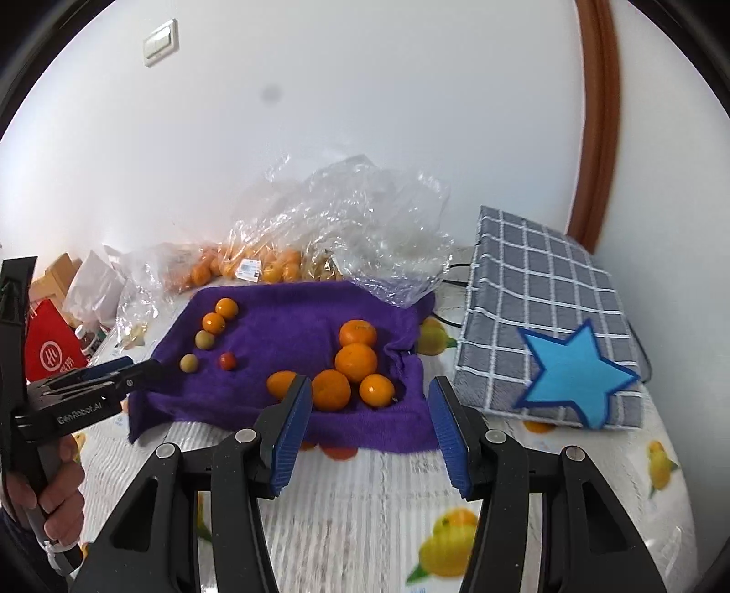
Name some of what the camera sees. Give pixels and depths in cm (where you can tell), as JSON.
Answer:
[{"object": "small red fruit", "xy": [226, 361], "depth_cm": 30.1}, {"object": "grey checked cushion", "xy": [549, 329], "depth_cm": 29.4}, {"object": "red bag", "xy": [50, 351]}, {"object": "purple towel", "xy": [292, 328], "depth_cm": 36.2}]

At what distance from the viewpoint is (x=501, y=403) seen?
0.232 metres

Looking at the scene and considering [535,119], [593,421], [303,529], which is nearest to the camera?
[303,529]

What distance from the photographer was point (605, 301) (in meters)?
0.295

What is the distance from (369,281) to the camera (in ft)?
1.211

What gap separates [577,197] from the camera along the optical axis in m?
0.424

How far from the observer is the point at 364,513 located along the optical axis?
185 millimetres

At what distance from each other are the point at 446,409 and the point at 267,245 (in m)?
0.455

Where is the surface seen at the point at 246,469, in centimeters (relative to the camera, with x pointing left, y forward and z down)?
(3.4, 6.2, 4.3)

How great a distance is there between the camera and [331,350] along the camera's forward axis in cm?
32.5

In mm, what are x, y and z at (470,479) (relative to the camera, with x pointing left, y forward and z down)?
(-27, 63, 46)

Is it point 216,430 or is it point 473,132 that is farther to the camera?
point 473,132

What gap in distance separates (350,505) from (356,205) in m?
0.375

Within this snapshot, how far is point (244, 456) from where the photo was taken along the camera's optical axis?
6.5 centimetres

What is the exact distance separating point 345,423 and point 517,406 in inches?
6.24

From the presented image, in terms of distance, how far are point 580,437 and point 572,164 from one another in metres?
0.494

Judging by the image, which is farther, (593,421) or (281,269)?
(281,269)

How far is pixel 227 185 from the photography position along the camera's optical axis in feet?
1.513
